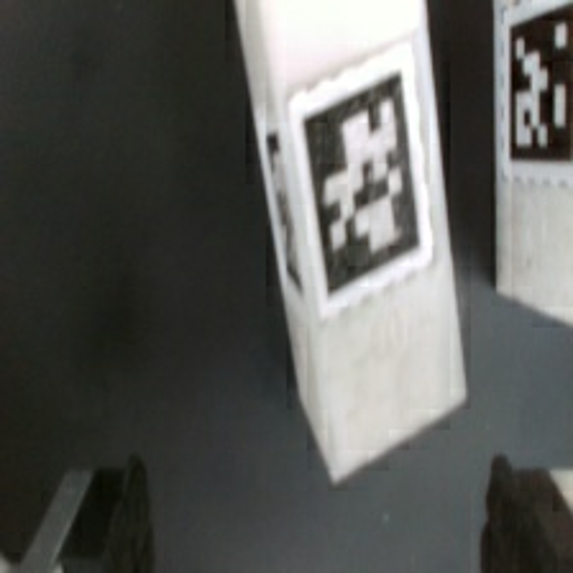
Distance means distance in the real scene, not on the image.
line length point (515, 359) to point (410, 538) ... 44mm
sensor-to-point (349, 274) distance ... 76mm
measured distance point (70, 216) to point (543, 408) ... 136mm
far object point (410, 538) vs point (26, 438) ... point (410, 538)
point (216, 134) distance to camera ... 99mm
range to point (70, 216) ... 94mm
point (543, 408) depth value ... 125mm
